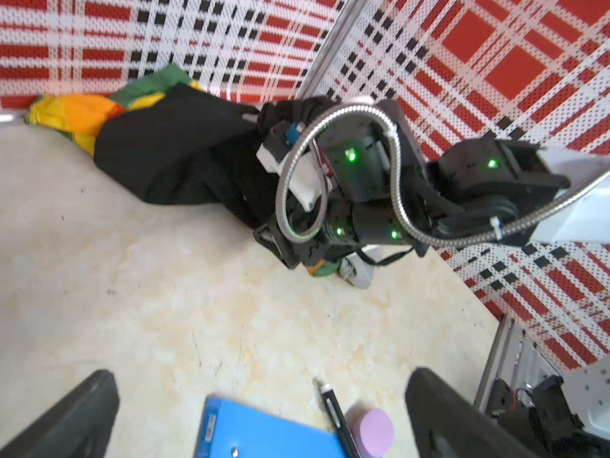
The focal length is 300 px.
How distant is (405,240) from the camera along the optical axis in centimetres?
29.0

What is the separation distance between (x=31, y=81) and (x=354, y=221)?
20.39 inches

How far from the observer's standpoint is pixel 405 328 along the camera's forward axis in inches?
22.65

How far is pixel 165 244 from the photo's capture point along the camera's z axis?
40.1cm

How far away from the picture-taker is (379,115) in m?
0.243

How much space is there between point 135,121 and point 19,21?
0.185 meters

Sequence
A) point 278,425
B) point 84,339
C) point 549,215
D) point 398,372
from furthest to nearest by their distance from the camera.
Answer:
point 398,372 → point 278,425 → point 84,339 → point 549,215

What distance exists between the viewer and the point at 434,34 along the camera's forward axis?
0.696 m

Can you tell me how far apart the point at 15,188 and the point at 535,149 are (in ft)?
1.819

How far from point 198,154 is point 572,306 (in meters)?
0.801

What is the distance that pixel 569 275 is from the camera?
70.4cm

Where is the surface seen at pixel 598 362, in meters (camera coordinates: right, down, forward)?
(0.335, 0.144, 0.412)

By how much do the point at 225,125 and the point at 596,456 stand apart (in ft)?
2.024

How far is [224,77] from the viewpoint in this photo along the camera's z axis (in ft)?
2.195

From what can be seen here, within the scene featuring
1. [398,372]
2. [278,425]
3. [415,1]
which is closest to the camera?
[278,425]

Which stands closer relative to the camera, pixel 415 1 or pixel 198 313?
pixel 198 313

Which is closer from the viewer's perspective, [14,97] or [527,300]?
[14,97]

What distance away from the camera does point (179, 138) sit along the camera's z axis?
407 mm

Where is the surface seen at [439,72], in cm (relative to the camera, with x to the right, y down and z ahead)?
(29.4, -32.8, 71.3)

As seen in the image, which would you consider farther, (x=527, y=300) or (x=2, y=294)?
(x=527, y=300)

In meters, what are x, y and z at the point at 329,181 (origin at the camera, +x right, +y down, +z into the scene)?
(0.025, -0.050, 0.346)

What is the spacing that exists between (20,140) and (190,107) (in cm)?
23.9

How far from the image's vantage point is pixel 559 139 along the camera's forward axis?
0.644 metres
